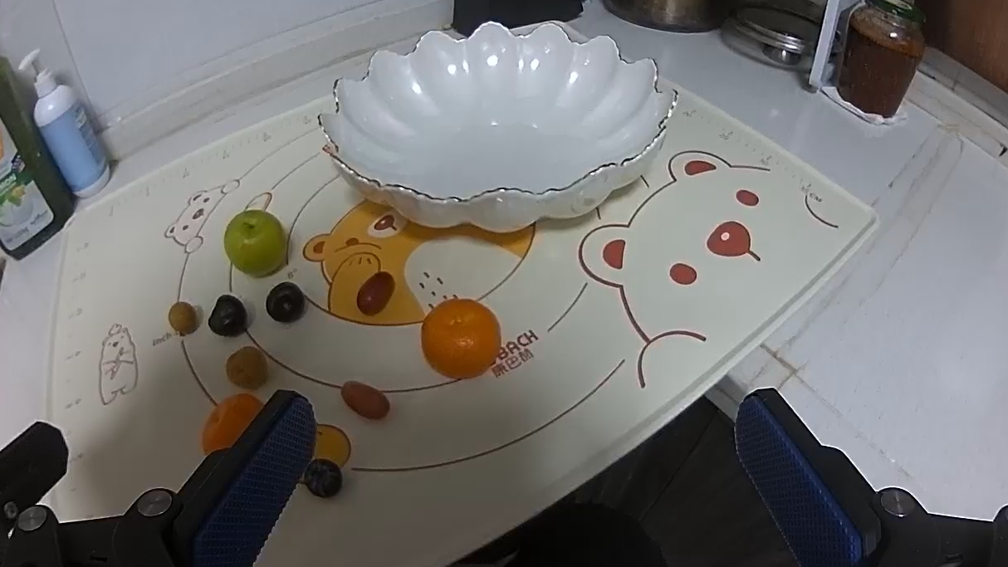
Prompt: Is the smaller orange at x=459, y=333 narrow enough for the fingers, given they open to 60 mm?
Response: yes

Prompt: Is the green fruit at x=256, y=236 to the right of the smaller orange at x=459, y=333 or to the left of it, in the image?
Response: left

Prompt: quick depth q: does the white bowl at x=501, y=130 need to go farther from the cam or closer to the cam to get to the dark round fruit at x=284, y=303?
Response: closer

